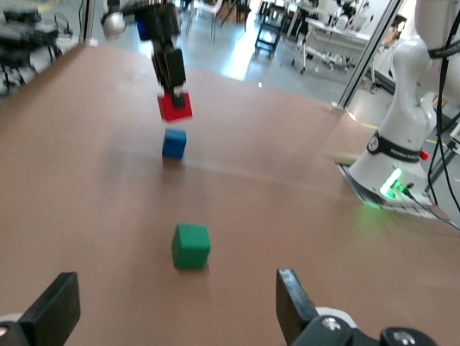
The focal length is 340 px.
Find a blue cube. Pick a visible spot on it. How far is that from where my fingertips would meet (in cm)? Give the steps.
Where the fingertips would meet: pixel (179, 276), depth: about 16.4 cm
Blue cube: pixel (173, 142), depth: about 80.2 cm
Ahead = object depth - fingertip depth = 80.2 - 16.4 = 63.8 cm
Right of the fingertips: about -5.3 cm
Down from the fingertips: about -8.1 cm
Total distance = sqrt(ahead^2 + right^2 + down^2) = sqrt(63.8^2 + (-5.3)^2 + (-8.1)^2) = 64.5 cm
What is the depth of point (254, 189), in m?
0.80
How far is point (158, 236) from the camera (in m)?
0.59
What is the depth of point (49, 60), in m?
1.15
